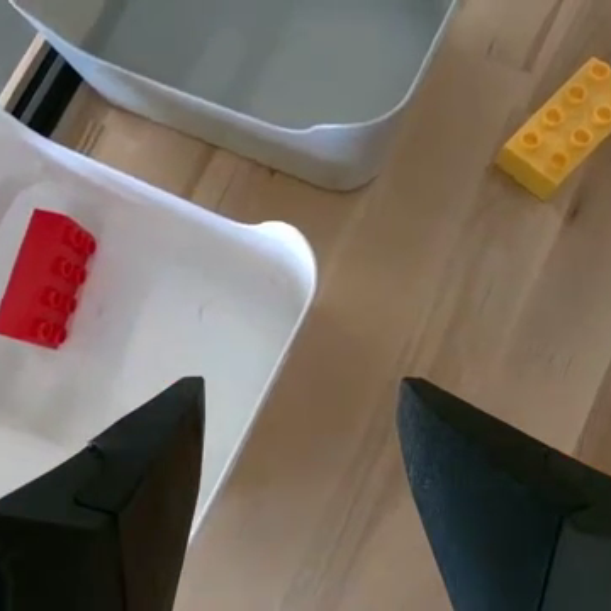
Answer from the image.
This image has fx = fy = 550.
If a waterline drawn on the image rose steadily from its bottom edge, which of the red block seen at x=39, y=302 or the yellow-orange block seen at x=598, y=99 would it reach last? the yellow-orange block
If columns are counted from the image's left edge, is the red block seen at x=39, y=302's column number minus the yellow-orange block seen at x=598, y=99's positive or negative? negative
Imagine looking back at the camera from the far side of the scene. Would the red block seen at x=39, y=302 be on your left or right compared to the yellow-orange block seen at x=598, y=99? right
